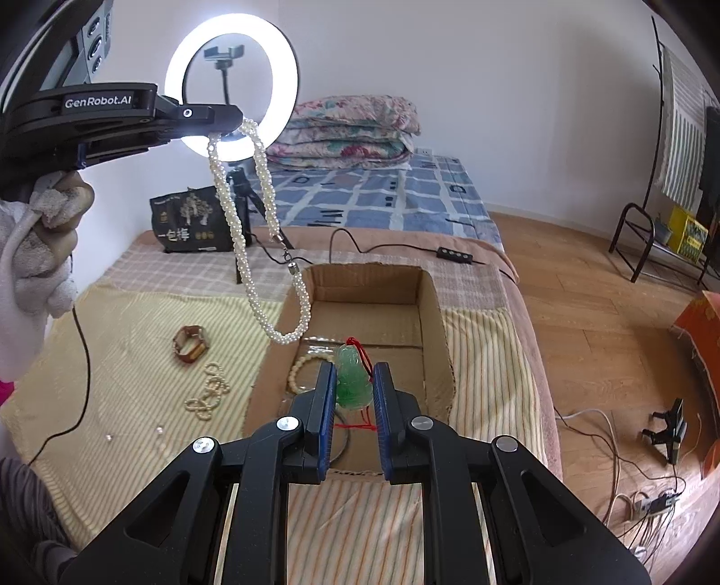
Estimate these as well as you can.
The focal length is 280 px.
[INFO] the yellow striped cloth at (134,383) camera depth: 29.1 cm
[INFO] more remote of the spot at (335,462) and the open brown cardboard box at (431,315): the open brown cardboard box at (431,315)
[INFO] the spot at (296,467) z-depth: 6.2 cm
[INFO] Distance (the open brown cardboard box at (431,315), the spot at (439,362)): 6.8 cm
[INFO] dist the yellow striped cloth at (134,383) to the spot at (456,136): 165.7 cm
